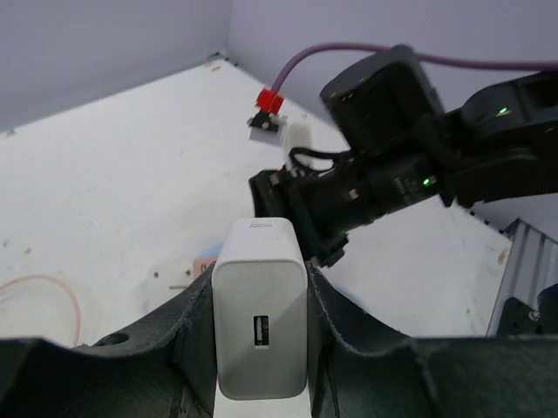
Camera-to-pixel [167, 43] range? In cm, please. Just the number.
67.5
Camera-to-pixel [67, 326] range? In cm, please. Just the number.
34.2
Camera-to-pixel [534, 185] range? In cm, please. Just the number.
21.2
Camera-to-white charger at [262, 331] range? In cm, please. Just the number.
11.2
